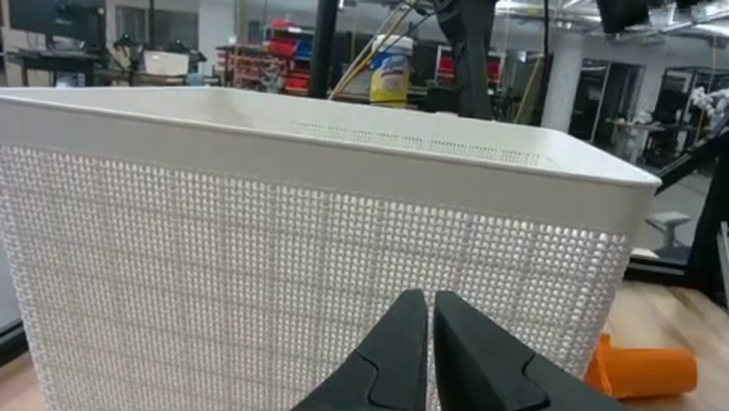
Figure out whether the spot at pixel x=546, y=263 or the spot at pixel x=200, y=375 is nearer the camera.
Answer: spot at pixel x=546, y=263
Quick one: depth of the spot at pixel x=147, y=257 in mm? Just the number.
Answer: 272
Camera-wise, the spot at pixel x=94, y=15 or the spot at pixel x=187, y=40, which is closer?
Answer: spot at pixel x=94, y=15
